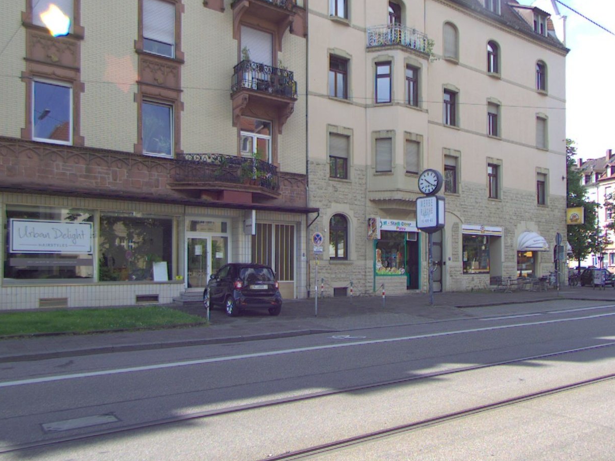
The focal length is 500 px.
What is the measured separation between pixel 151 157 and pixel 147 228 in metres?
6.17

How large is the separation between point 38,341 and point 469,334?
8.90 meters

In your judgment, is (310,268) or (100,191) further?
(310,268)

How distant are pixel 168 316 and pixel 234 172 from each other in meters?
8.47

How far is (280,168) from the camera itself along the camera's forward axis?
67.9 feet

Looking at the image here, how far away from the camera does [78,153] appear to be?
16193 mm

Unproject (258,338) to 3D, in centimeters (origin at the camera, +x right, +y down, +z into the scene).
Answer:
(-110, 229, 1096)

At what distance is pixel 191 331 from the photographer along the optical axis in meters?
11.2

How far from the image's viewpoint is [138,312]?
12.5 m

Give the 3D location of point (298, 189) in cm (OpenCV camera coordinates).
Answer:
(-42, -165, 2132)

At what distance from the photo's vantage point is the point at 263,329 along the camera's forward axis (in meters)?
12.0

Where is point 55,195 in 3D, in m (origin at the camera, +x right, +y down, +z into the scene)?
(-7.99, -1.07, 15.70)

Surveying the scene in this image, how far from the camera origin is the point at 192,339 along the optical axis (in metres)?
10.7

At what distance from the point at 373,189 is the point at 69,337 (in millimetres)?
15944

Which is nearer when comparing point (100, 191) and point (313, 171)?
point (100, 191)

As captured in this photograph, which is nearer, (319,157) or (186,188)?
(186,188)

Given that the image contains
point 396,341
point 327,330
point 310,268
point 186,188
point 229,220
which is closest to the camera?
point 396,341

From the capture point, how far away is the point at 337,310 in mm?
16091

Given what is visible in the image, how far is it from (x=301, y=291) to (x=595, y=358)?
1397 cm

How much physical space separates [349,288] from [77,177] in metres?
12.1

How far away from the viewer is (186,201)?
720 inches

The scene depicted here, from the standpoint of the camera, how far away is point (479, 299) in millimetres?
21055

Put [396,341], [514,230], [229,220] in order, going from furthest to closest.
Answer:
[514,230], [229,220], [396,341]
